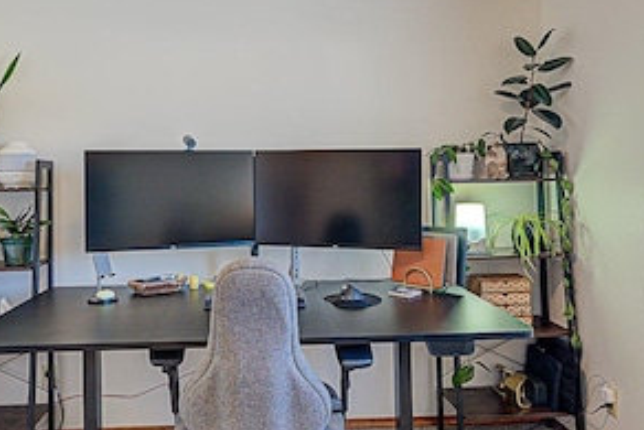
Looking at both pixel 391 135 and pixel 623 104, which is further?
pixel 391 135

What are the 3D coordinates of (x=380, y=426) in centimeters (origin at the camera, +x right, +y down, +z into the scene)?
(29, 108, 315)

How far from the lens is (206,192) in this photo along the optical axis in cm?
259

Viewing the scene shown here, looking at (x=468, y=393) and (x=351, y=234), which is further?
(x=468, y=393)

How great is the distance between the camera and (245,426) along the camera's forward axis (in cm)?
175

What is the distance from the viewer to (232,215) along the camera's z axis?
2619mm

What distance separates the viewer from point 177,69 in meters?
2.93

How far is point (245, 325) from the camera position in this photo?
1666mm

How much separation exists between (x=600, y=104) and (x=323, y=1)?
1.43 meters

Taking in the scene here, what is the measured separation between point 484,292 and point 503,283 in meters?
0.11

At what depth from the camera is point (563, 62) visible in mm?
2834

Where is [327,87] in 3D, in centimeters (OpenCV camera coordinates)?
(2, -69, 304)

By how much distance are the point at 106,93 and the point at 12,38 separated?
0.56 m

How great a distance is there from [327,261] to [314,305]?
72cm

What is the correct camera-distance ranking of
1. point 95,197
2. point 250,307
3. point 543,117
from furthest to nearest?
point 543,117, point 95,197, point 250,307

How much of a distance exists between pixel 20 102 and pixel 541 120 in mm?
2712

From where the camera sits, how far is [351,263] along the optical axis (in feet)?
10.2

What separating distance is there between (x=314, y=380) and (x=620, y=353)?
5.05ft

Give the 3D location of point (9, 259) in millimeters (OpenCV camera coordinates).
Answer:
(-1476, 199, 2679)

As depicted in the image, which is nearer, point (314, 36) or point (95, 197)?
point (95, 197)

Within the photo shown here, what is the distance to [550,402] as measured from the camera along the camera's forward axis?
298 centimetres

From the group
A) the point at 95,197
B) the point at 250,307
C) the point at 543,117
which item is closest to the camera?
the point at 250,307

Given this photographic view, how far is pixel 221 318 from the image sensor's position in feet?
5.49
